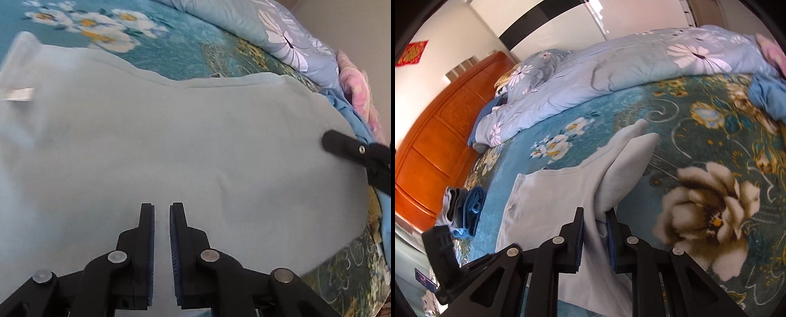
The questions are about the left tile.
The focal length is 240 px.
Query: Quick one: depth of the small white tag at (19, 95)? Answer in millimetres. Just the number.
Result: 134
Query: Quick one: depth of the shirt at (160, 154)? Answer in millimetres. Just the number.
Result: 188
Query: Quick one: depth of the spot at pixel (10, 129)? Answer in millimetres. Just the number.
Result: 121
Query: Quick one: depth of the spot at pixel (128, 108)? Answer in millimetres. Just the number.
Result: 197
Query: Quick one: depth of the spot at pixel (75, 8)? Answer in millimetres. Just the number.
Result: 275
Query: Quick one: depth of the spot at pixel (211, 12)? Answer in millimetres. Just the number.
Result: 452
